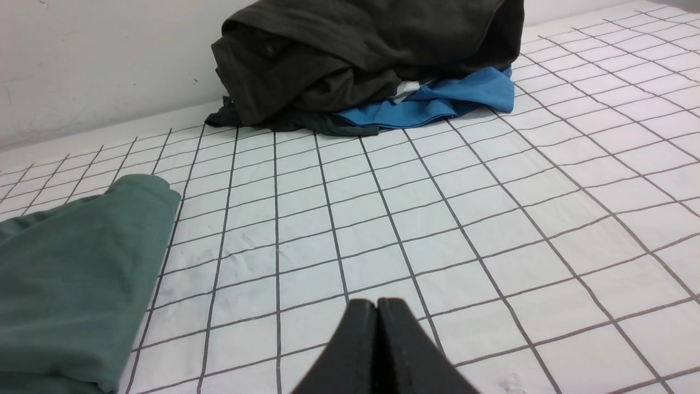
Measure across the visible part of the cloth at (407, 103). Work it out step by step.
Actual span ≈ 19.5 cm
Endpoints: (338, 115), (513, 87)
Apparent span = √((513 - 338)² + (115 - 87)²) = 177 px
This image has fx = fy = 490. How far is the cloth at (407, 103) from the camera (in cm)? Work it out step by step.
Distance from the camera = focal length · actual span / apparent span = 490 · 19.5 / 177 = 54.0 cm
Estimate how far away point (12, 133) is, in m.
0.762
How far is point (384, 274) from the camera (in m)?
0.348
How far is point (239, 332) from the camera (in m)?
0.329
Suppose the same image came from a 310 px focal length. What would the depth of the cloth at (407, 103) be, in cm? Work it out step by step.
Distance from the camera = focal length · actual span / apparent span = 310 · 19.5 / 177 = 34.2 cm
